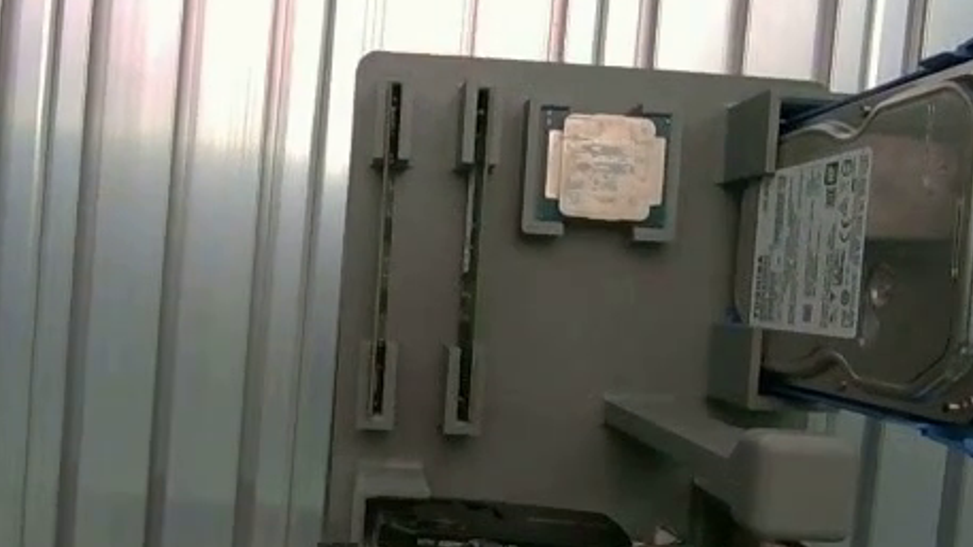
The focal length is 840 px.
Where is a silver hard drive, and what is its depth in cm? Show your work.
Pixel: (865, 267)
Edges: (853, 401), (883, 90)
Apparent size = √((883 - 853)² + (401 - 90)²) = 312 px
Physical size ≈ 10.2 cm
Distance = focal length × physical size / apparent size = 840 × 10.2 / 312 = 27.5 cm
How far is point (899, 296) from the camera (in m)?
0.248
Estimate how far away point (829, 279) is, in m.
0.284
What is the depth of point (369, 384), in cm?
34.2
